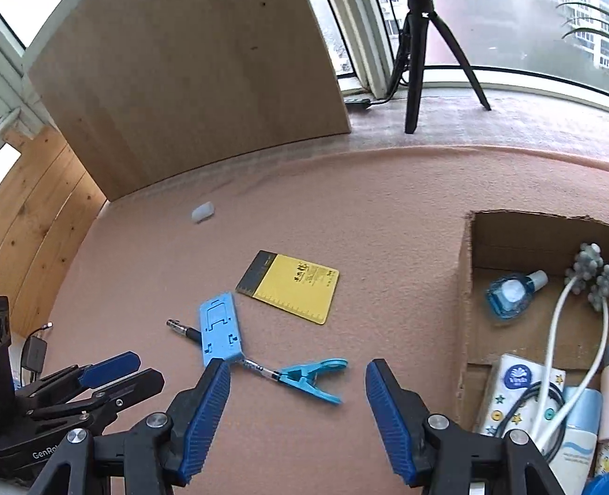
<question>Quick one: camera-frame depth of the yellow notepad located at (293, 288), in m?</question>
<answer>The distance from the camera to the yellow notepad located at (293, 288) is 0.254 meters.</answer>
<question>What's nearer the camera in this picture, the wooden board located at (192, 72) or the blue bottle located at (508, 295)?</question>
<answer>Between the wooden board located at (192, 72) and the blue bottle located at (508, 295), the lens is nearest to the blue bottle.</answer>
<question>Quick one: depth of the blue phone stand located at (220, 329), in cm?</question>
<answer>The camera sees the blue phone stand located at (220, 329) at a depth of 24.1 centimeters.</answer>
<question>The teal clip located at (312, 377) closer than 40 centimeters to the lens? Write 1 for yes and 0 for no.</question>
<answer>1</answer>
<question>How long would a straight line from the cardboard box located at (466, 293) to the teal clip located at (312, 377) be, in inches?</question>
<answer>The real-world distance between the cardboard box located at (466, 293) and the teal clip located at (312, 377) is approximately 4.8 inches.</answer>
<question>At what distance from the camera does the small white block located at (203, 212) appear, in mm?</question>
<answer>The small white block located at (203, 212) lies at roughly 358 millimeters from the camera.</answer>
